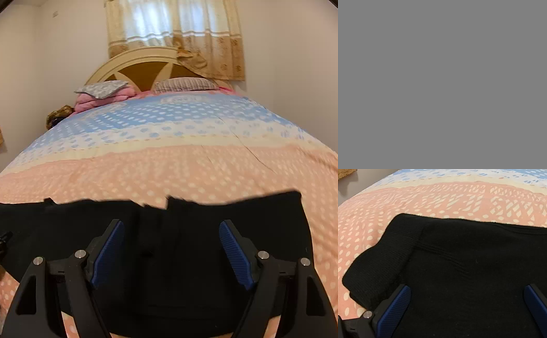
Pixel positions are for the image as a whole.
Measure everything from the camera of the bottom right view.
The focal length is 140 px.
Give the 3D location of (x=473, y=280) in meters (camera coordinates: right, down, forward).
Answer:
(0.025, 0.022, 0.108)

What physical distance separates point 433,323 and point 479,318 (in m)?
0.032

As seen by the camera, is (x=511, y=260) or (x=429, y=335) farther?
(x=511, y=260)

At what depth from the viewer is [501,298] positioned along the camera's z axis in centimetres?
9.3

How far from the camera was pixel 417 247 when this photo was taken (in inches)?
5.51

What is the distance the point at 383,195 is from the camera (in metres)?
0.358

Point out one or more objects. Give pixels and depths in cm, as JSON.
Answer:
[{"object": "quilt", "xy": [470, 199], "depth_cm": 25.0}]

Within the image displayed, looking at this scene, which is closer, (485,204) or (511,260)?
(511,260)

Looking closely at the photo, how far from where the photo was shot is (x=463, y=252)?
12.6cm

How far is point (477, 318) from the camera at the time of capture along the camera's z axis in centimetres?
8.6

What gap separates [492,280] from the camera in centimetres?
10.4

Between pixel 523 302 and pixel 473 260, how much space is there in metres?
0.057

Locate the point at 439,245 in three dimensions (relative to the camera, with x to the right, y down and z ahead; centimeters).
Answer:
(-0.3, -0.8, 13.5)

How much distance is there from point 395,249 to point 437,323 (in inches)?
3.37

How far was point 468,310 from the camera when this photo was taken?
92mm

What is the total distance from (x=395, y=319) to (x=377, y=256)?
0.248 feet

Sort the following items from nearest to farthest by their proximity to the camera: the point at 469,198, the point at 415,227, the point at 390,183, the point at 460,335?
the point at 460,335 < the point at 415,227 < the point at 469,198 < the point at 390,183

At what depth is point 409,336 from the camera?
8.1cm
